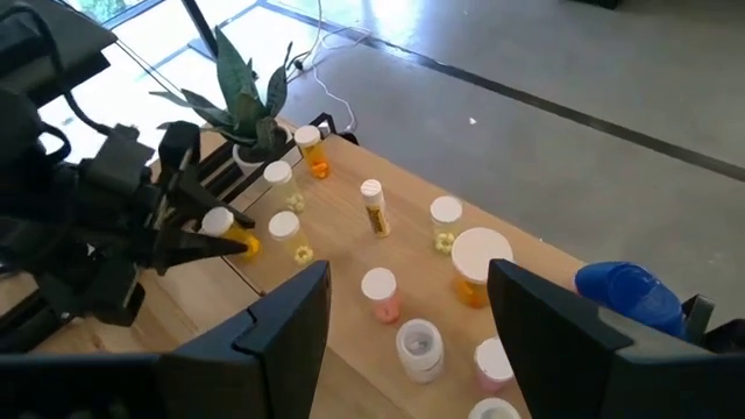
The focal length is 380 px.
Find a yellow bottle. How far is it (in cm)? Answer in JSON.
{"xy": [221, 226], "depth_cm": 35.0}
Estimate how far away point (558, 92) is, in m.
1.894
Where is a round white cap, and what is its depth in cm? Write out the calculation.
Pixel: (378, 279)
Opposite edges: (361, 283), (396, 283)
Span in the image = 396 - 361 = 35 px
Real span: about 2.7 cm
Depth = focal length * real span / span in the image = 380 * 2.7 / 35 = 29.3 cm
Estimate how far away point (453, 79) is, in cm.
207.8
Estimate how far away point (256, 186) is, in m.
0.437
